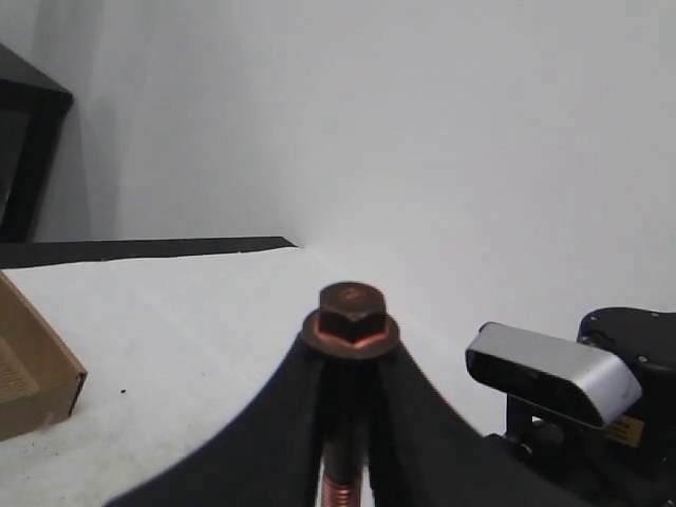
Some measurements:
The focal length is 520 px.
Looking through the camera, the bolt at <350, 317> is about 100 millimetres away.
The depth of pixel <88, 47> is 1295 millimetres.
Of pixel <114, 383> and pixel <387, 421>, the one sitting further away is pixel <114, 383>.
The image puts pixel <615, 69> at a depth of 636 millimetres.
Seen from the camera, pixel <507, 251> lies at a depth of 726 millimetres.
Looking through the camera, pixel <417, 27> is about 786 millimetres away.
